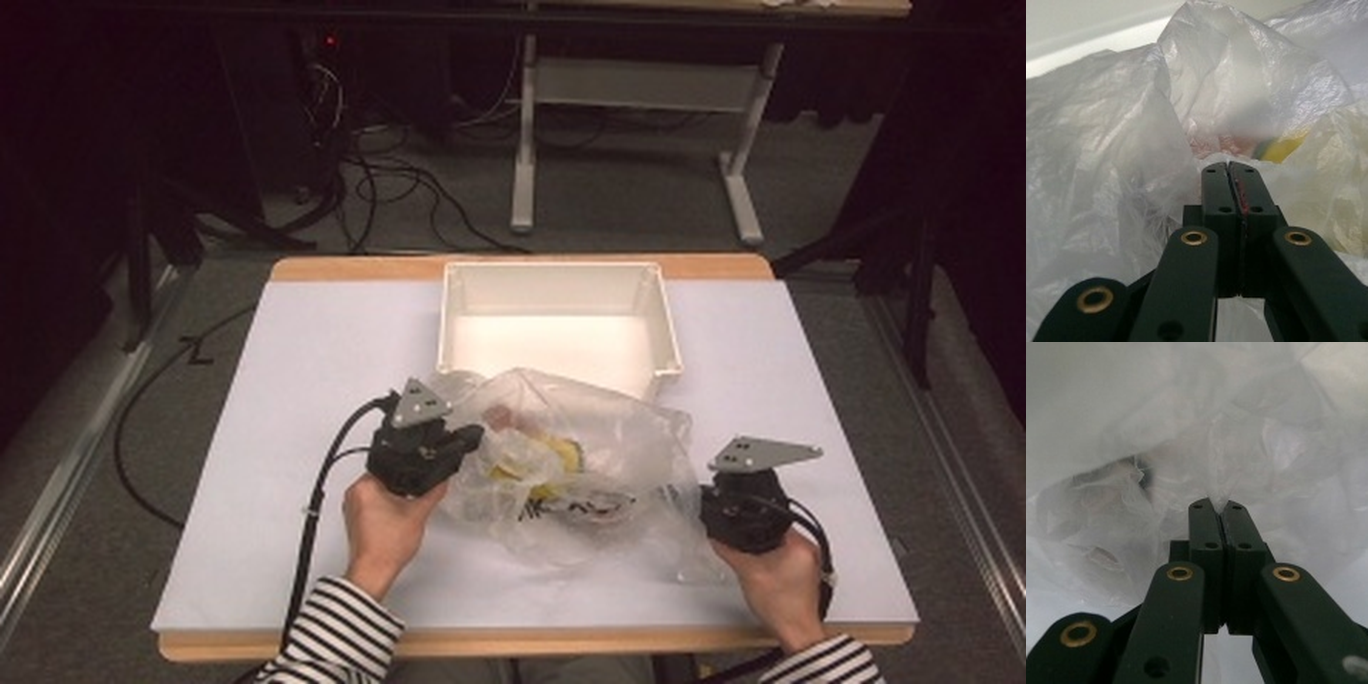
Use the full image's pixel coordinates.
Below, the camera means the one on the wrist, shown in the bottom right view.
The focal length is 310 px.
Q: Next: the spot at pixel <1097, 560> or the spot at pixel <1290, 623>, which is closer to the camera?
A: the spot at pixel <1290, 623>
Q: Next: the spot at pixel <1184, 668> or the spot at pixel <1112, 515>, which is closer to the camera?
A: the spot at pixel <1184, 668>
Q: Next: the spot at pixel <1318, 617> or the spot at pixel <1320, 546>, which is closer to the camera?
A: the spot at pixel <1318, 617>
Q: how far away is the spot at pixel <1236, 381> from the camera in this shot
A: 19.1 cm
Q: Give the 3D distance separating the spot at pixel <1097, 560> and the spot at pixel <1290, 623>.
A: 13.1 cm
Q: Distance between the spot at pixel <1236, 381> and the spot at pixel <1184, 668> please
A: 18.0 cm
